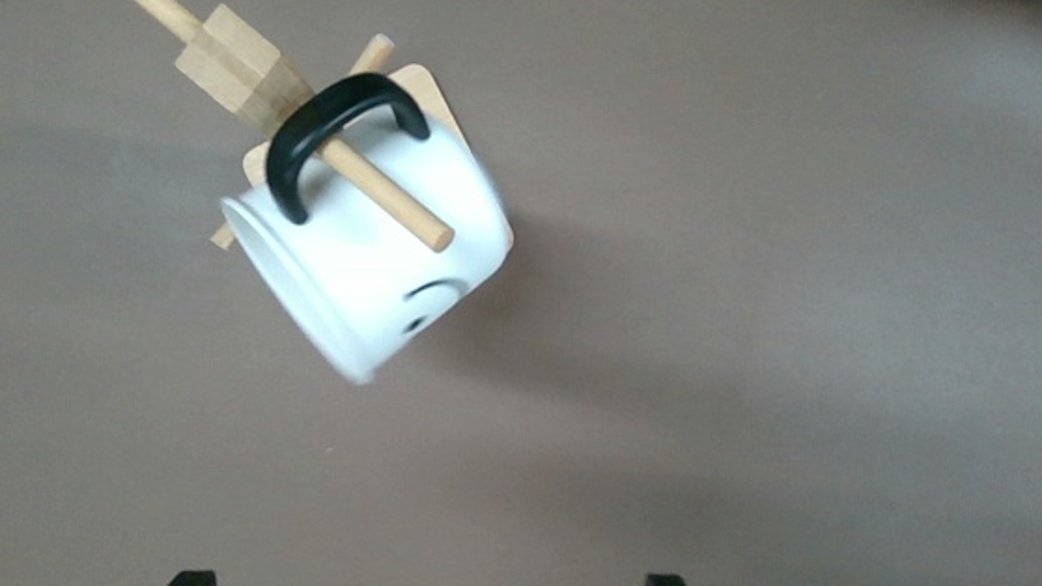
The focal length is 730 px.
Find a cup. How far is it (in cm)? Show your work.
Pixel: (355, 280)
Edge pixels: (283, 123), (447, 310)
Apparent span = √((447 − 283)² + (310 − 123)²) = 249 px
True span ≈ 9.9 cm
Depth = focal length × true span / apparent span = 730 × 9.9 / 249 = 29.0 cm
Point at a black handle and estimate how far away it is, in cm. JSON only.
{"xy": [352, 97], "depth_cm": 24.0}
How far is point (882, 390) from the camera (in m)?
0.568
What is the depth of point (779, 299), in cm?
56.5
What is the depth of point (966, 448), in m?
0.569
